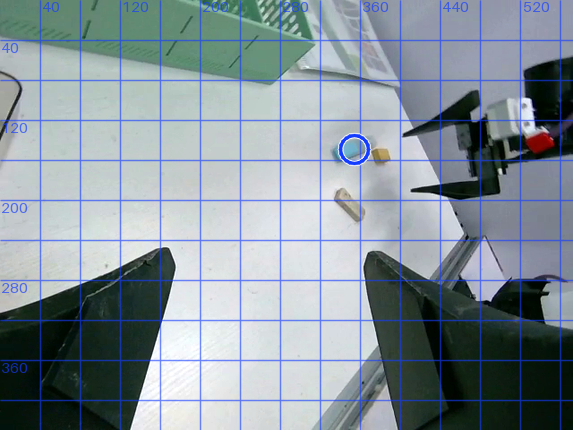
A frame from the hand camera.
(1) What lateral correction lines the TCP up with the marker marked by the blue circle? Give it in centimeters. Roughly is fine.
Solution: 12 cm to the right
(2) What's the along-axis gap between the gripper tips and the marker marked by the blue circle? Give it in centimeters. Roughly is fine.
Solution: 34 cm
